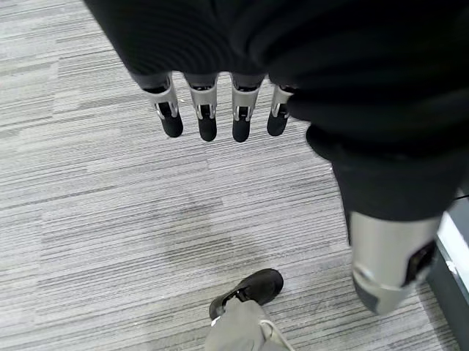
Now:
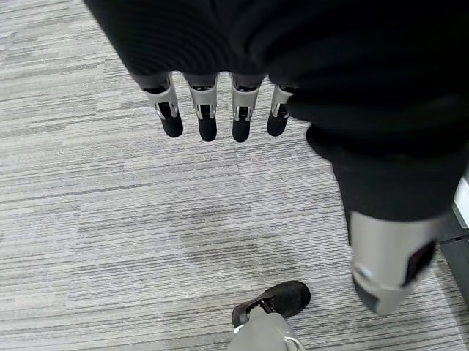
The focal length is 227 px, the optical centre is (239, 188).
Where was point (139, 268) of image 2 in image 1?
[111, 273]
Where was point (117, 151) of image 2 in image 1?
[78, 154]
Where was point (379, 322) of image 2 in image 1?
[347, 299]
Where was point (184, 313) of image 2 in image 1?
[161, 314]
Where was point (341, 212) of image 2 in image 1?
[309, 199]
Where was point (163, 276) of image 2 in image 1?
[136, 279]
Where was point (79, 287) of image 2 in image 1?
[47, 300]
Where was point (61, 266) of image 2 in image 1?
[26, 280]
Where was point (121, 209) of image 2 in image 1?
[87, 215]
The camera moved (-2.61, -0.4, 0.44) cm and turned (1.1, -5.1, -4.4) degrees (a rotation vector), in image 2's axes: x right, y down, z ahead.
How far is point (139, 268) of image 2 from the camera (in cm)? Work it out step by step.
Same point in image 1: (111, 273)
Lens distortion: small
Without the rotation = (111, 273) rotated by (-1.1, 5.1, 4.4) degrees = (130, 265)
Disparity in x = 130 - 139 = -9 px, too small to triangulate
Estimated depth ≈ 56.9 cm
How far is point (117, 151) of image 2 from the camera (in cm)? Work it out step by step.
Same point in image 1: (78, 154)
Lens distortion: small
Without the rotation = (78, 154) rotated by (-1.1, 5.1, 4.4) degrees = (110, 149)
Disparity in x = 110 - 117 = -7 px, too small to triangulate
Estimated depth ≈ 73.1 cm
